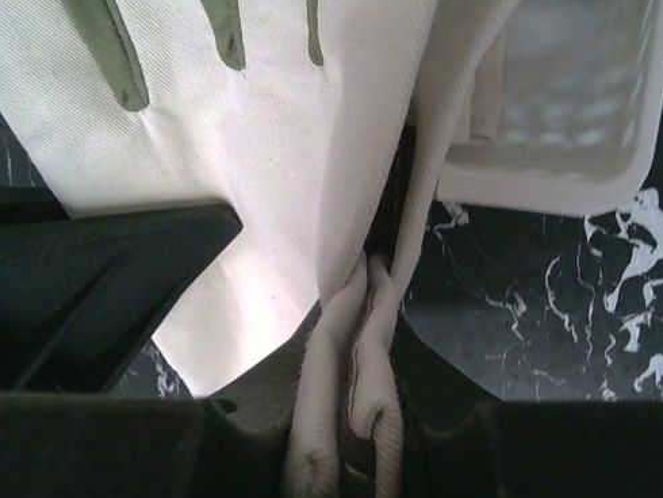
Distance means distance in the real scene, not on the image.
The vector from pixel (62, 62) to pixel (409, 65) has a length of 90 millimetres.
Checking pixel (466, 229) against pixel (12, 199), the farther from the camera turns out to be pixel (466, 229).
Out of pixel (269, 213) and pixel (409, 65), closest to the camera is pixel (409, 65).
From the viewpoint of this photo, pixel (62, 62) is 137 millimetres away.
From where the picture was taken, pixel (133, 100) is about 147 millimetres away.
